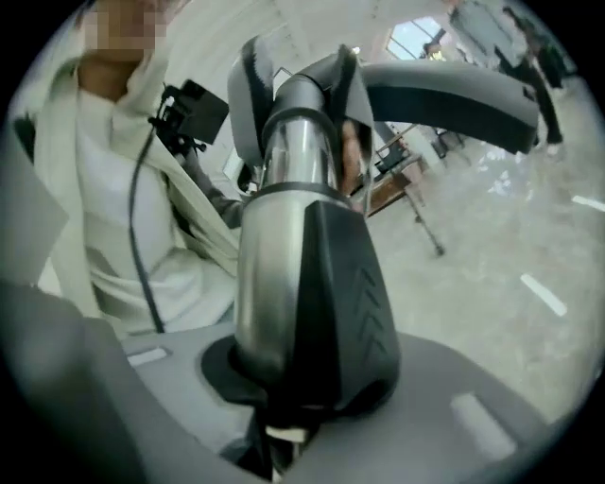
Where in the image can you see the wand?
[295,143]

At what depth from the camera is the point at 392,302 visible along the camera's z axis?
2.342ft

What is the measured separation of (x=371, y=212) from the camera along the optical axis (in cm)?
209.5
